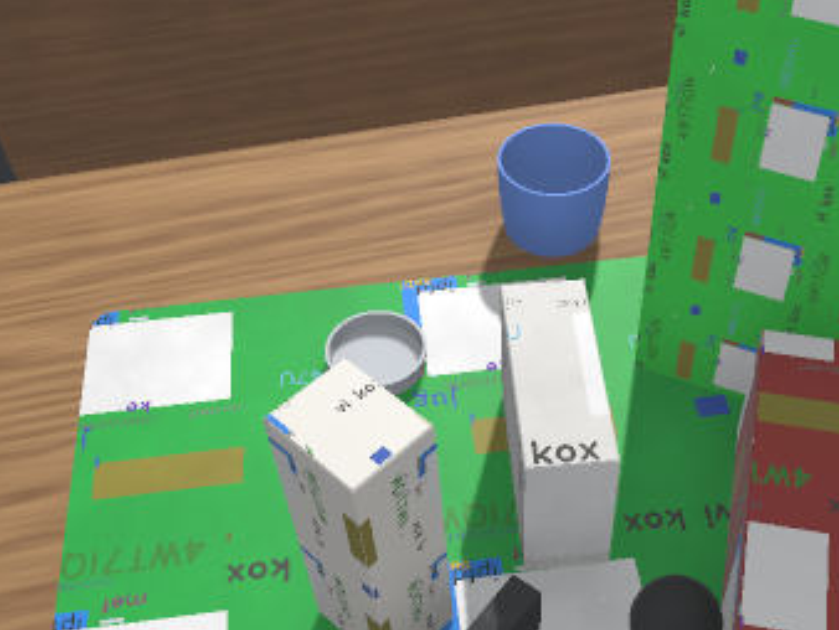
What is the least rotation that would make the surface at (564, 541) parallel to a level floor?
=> roughly 90°
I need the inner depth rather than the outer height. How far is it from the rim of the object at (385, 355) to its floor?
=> roughly 0.009 m
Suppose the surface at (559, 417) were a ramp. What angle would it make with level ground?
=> roughly 0°
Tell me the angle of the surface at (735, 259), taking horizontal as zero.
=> roughly 90°
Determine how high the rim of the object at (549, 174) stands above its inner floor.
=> roughly 0.047 m
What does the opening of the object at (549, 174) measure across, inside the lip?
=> roughly 0.060 m
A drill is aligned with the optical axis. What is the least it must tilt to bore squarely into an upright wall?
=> roughly 46°
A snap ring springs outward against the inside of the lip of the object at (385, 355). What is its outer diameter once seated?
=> roughly 0.049 m
